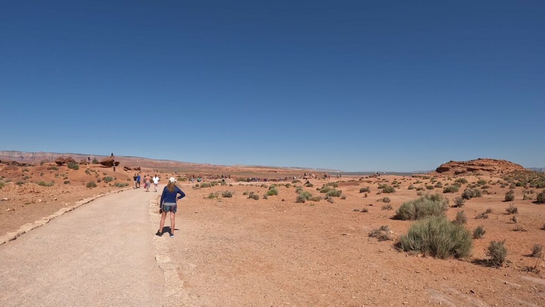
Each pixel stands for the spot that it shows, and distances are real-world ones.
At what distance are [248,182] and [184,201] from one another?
1443 inches

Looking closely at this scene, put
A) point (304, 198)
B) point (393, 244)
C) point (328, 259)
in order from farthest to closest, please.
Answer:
point (304, 198) → point (393, 244) → point (328, 259)

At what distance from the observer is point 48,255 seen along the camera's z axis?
22.6 feet

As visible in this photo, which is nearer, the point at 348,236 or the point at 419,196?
the point at 348,236

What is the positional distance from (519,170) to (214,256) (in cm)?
8322

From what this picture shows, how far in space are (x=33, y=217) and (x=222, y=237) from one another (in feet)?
28.3

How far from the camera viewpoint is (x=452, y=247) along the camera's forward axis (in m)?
8.23

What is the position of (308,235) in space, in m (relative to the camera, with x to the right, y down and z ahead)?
(1.40, 3.20, 11.14)

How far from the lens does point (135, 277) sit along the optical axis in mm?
5656

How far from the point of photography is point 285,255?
8281 millimetres

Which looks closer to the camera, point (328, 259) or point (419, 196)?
point (328, 259)

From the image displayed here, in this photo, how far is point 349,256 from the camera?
8.33 m

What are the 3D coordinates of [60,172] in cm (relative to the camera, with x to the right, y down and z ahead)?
(-3052, 273, 4125)

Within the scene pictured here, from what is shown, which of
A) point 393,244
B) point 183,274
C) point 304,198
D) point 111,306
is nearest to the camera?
point 111,306

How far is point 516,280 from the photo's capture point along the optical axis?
21.1 feet

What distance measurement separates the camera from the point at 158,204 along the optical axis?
17.2m

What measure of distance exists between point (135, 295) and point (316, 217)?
12.0m

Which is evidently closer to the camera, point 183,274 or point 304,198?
point 183,274

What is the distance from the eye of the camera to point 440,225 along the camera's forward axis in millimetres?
8961

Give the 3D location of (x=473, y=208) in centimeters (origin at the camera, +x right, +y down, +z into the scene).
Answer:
(1296, 352, 1844)

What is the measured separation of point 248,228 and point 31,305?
8.30 meters

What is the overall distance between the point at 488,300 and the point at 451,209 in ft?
48.2

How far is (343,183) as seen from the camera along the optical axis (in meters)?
52.2
